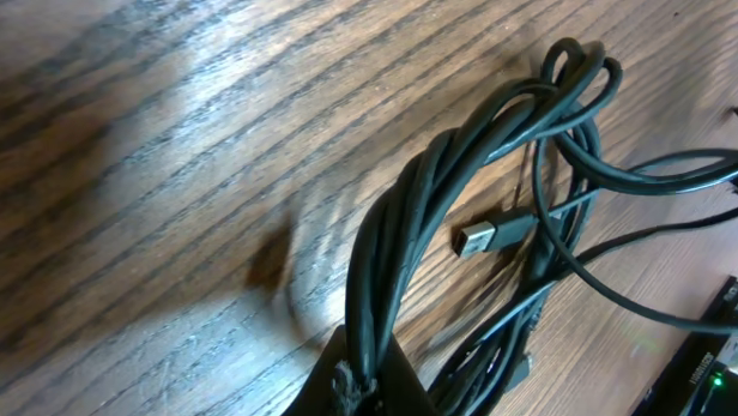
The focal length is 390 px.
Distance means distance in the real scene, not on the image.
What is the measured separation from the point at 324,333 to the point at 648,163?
0.216m

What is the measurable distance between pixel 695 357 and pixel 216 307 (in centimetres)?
50.3

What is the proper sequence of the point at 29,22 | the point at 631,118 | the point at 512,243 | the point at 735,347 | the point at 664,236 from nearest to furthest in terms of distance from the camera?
the point at 29,22
the point at 512,243
the point at 631,118
the point at 664,236
the point at 735,347

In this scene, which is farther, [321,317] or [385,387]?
[321,317]

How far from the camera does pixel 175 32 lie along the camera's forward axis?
7.6 centimetres

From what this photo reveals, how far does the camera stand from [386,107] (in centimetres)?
11.0

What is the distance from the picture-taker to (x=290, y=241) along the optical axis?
0.104 metres

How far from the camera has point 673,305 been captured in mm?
352

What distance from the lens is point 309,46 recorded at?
0.092 metres

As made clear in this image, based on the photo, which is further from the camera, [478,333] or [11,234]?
[478,333]

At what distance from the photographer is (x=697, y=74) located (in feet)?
0.762

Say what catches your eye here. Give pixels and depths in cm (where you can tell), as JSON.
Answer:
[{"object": "flat silvery USB plug", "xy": [487, 236], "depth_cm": 14.5}, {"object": "cables", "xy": [398, 252]}]

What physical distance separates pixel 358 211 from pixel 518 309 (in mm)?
95

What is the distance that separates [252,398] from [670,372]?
0.464 m

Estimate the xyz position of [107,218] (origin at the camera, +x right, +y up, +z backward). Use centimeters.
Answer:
(-5.3, -0.2, -7.8)

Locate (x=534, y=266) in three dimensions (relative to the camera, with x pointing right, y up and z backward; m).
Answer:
(0.072, -0.026, -0.169)

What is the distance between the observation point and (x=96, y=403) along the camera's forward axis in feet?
0.287

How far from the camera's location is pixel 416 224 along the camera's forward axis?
84 mm
